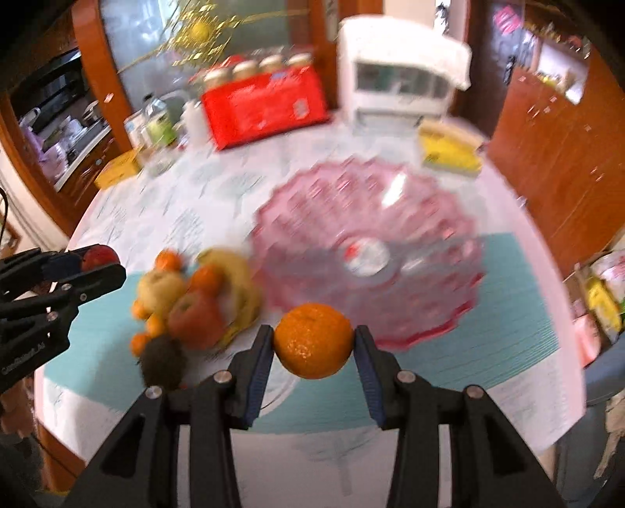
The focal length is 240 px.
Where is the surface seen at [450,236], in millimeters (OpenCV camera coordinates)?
(181, -43, 275)

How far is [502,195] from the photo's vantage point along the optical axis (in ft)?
1.24

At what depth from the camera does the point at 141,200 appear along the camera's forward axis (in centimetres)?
43.6

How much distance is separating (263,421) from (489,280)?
35.6 centimetres

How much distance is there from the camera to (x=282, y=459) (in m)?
0.19

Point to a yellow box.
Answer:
[449, 151]

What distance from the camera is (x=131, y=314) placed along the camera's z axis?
0.29 metres

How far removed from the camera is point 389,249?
1.044ft

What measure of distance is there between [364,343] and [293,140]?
1.708 feet

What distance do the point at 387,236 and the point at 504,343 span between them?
9.13 inches

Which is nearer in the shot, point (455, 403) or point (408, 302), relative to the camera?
point (455, 403)

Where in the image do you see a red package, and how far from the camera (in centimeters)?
(266, 106), 44.0 centimeters

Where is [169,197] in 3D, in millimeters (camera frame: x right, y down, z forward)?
(-305, -150, 424)

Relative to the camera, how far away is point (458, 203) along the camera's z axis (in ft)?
0.89

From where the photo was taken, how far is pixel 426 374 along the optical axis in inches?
9.12

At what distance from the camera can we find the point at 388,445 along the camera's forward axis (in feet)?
0.64

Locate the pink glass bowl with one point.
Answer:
(430, 219)

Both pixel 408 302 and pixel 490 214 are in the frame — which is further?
pixel 490 214

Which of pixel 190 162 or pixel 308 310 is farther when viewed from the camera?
pixel 190 162

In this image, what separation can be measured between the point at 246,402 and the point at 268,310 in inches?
8.77

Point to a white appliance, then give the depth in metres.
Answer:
[402,90], 0.392 metres
